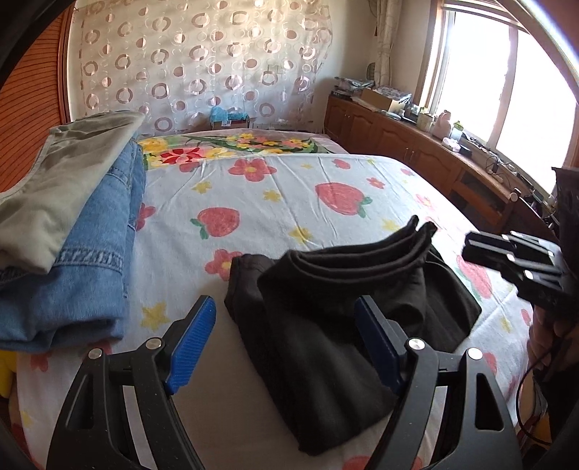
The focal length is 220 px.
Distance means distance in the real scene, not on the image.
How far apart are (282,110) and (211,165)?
67.42 inches

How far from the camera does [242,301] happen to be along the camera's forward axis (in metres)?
0.138

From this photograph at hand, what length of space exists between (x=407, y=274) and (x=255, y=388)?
128mm

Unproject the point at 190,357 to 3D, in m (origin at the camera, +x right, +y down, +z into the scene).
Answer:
(-0.038, 0.046, 0.077)

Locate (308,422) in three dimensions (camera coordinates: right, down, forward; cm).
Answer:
(1.2, 9.1, 8.7)

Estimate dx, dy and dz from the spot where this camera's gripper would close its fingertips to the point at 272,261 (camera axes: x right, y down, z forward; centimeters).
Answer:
(-0.9, -2.1, 4.3)

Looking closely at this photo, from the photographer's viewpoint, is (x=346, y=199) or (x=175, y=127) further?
(x=175, y=127)

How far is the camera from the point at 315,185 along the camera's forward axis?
0.281 meters

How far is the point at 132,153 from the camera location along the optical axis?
16.6 cm

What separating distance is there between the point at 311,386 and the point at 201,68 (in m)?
1.883

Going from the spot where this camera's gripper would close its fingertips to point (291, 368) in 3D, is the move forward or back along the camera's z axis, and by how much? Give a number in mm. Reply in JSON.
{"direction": "back", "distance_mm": 24}

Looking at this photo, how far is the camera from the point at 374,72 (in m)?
1.421

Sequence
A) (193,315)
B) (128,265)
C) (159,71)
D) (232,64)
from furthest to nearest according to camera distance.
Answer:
(232,64)
(159,71)
(128,265)
(193,315)

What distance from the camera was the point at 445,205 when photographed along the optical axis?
1.046 ft

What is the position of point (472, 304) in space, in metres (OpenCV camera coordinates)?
(0.172, 0.056, 0.145)

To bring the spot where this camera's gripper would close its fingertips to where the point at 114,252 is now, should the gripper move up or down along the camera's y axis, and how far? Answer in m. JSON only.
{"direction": "up", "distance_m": 0.029}

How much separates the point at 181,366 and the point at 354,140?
186.6cm

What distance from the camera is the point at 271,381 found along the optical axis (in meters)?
0.111

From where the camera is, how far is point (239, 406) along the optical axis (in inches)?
4.00

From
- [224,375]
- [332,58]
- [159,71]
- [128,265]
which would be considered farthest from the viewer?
[332,58]

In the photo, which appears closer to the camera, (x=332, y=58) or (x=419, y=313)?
(x=419, y=313)

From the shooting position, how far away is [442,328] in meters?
0.140

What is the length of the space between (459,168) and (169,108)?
1988mm

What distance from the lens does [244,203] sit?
23.3cm

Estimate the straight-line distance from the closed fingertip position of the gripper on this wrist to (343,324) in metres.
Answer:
0.040

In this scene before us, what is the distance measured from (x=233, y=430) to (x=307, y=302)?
91mm

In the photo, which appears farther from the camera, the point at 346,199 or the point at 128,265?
the point at 346,199
